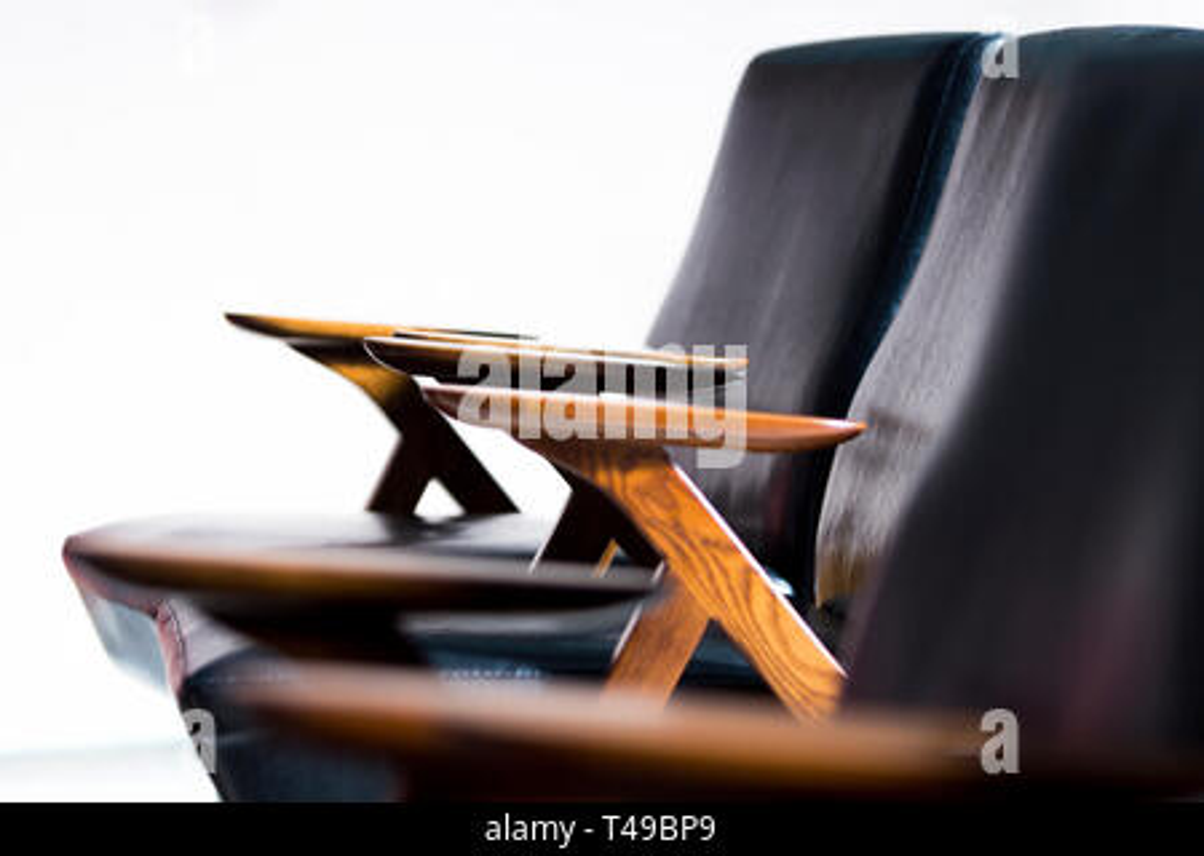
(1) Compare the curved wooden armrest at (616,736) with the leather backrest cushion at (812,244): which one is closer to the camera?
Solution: the curved wooden armrest
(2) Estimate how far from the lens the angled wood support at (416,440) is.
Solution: 285.0cm
